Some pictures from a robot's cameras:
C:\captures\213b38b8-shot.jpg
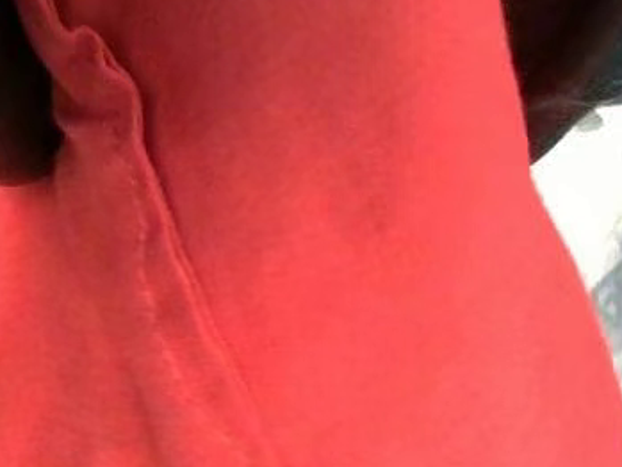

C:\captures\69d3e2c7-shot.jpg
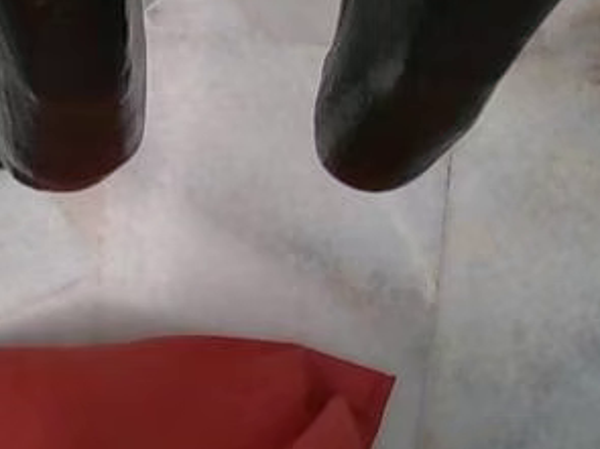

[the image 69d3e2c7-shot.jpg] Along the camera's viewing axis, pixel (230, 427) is 471 millimeters out.
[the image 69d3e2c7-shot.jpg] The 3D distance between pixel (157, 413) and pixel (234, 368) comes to 97 millimeters.
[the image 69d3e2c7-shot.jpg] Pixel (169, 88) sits 614 millimeters from the camera.
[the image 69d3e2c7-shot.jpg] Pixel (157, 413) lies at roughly 469 millimeters from the camera.
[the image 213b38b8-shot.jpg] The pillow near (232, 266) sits 67 millimeters from the camera.
